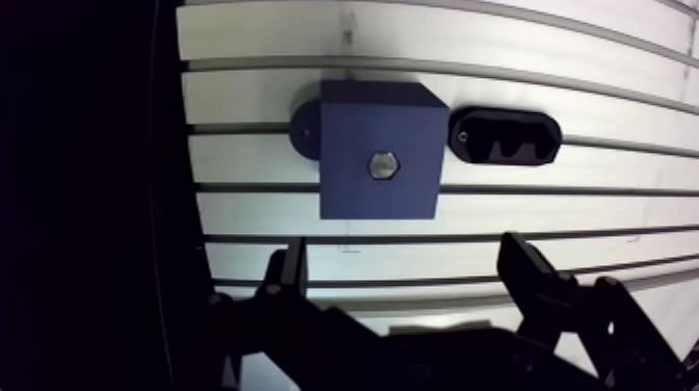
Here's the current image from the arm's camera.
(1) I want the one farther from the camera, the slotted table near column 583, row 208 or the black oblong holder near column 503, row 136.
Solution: slotted table
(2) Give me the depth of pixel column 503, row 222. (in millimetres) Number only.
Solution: 344
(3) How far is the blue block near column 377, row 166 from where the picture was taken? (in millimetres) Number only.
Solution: 236
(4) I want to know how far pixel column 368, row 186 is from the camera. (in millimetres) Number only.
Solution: 243
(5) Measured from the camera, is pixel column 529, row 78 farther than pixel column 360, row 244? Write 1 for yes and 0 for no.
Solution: 0
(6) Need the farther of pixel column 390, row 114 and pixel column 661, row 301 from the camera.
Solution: pixel column 661, row 301
